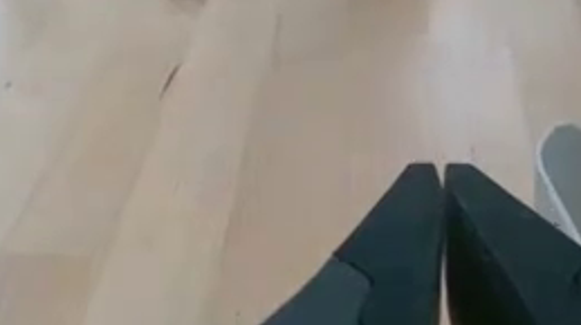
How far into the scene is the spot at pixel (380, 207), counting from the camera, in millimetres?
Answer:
90
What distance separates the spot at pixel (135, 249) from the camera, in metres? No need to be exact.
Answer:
0.32
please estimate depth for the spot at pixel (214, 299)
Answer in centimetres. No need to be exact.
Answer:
30
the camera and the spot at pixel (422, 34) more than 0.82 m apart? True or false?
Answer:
False.
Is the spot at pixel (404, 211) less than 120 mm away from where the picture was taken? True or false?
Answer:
True.
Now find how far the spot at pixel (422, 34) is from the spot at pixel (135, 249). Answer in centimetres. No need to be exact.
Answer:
21
